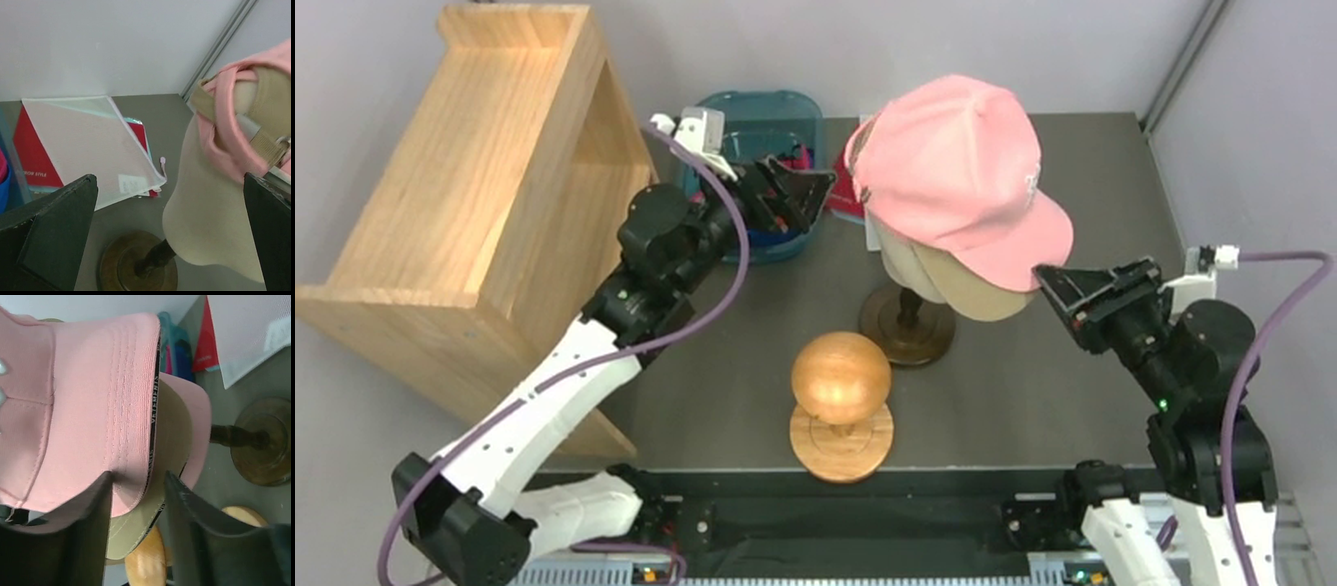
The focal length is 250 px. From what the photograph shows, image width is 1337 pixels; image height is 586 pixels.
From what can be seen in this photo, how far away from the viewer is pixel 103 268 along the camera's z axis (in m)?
0.441

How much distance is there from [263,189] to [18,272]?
10.0 centimetres

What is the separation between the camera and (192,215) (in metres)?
0.235

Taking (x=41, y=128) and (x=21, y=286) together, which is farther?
(x=41, y=128)

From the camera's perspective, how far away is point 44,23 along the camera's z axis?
0.512 meters

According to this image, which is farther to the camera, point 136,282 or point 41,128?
point 41,128

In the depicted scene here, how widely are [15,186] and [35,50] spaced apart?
0.297 m

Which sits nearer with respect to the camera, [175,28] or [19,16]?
[19,16]

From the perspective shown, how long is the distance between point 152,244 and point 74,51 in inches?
18.08

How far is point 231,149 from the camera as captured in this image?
0.545 ft

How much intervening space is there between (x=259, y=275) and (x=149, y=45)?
623 mm

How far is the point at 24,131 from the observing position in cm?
57.5

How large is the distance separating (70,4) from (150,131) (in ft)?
1.240

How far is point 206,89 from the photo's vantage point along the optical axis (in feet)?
0.636

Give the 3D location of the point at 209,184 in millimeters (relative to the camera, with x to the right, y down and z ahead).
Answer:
(51, 30, 196)

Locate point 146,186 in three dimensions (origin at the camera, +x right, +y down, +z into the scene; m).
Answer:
(0.002, 0.098, 0.602)

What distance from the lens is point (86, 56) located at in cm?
62.3

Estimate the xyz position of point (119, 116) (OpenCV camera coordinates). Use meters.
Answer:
(-0.073, -0.082, 0.733)

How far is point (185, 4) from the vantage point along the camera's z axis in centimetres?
64.2

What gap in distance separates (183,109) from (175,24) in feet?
1.005

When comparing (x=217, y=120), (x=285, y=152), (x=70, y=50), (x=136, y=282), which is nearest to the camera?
(x=285, y=152)

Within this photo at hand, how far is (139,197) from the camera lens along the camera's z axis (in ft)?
1.925

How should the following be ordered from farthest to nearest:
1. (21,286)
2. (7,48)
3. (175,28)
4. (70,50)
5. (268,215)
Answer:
(175,28)
(70,50)
(7,48)
(268,215)
(21,286)
